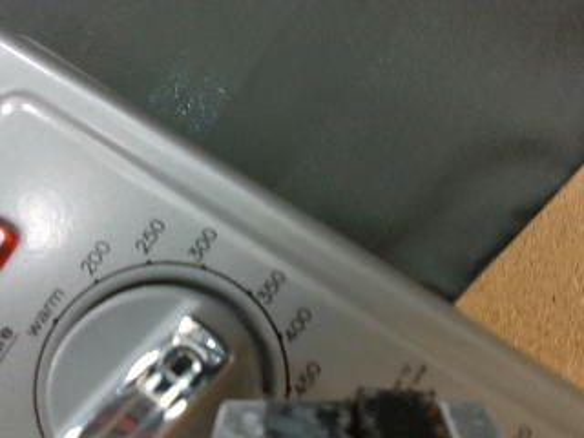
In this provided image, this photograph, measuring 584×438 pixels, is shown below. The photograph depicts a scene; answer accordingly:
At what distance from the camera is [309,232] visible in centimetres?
10.1

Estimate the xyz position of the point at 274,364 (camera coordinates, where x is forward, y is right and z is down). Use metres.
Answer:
(0.098, -0.005, 0.026)

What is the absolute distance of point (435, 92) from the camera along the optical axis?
14.08 inches

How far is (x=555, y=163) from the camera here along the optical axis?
0.356 metres

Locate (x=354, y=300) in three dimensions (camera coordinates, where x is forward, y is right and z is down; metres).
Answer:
(0.100, 0.010, 0.015)

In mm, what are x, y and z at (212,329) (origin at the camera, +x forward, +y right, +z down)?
(85, -14, 17)

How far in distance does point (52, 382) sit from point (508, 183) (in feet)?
1.065

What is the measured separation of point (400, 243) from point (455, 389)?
0.898 feet

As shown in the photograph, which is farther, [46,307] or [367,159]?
[367,159]

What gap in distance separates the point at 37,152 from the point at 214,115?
0.269 m

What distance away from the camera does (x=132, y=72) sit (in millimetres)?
361

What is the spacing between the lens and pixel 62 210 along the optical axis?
99mm

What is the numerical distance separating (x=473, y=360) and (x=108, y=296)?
0.218ft

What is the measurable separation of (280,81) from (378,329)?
282 millimetres

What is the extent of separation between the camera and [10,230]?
99mm

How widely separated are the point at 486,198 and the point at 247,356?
0.304m

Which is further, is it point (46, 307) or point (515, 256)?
point (515, 256)

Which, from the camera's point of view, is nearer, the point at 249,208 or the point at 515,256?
the point at 249,208

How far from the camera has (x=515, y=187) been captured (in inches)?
14.22

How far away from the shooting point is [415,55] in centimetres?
35.6

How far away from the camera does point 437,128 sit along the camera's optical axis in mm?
360
